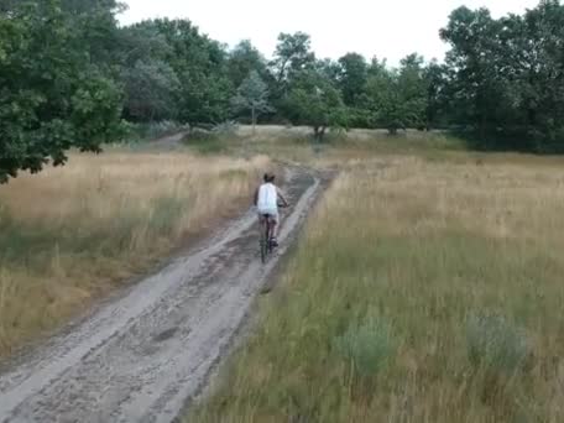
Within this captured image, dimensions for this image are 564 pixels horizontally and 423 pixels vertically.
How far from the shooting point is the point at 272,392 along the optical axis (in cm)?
602

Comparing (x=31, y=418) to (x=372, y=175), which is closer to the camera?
(x=31, y=418)

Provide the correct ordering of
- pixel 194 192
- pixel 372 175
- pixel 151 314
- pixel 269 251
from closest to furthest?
pixel 151 314 → pixel 269 251 → pixel 194 192 → pixel 372 175

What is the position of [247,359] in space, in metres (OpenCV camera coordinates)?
(-0.34, 1.47, 6.84)

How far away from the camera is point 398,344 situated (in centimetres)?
709

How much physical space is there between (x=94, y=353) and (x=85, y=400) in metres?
1.37

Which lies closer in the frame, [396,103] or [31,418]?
[31,418]

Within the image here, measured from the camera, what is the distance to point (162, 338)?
26.7 feet

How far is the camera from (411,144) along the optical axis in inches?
2734

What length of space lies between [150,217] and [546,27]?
59.8 m

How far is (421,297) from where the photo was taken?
9.19m

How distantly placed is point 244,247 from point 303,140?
5620cm

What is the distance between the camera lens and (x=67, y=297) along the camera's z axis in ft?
32.5

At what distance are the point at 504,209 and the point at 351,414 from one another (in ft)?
52.1

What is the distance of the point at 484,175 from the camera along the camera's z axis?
3547 cm

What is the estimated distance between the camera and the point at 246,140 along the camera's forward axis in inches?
2708

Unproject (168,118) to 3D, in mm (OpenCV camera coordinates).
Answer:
(-12027, -9925, 72924)

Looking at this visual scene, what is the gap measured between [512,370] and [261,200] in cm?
837

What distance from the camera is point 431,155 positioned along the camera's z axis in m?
57.7

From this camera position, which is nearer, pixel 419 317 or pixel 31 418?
pixel 31 418

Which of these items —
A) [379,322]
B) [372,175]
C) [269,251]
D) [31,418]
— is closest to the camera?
[31,418]

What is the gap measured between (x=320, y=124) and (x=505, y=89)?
1866 cm

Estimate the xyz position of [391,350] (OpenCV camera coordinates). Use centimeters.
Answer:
(108, 137, 672)
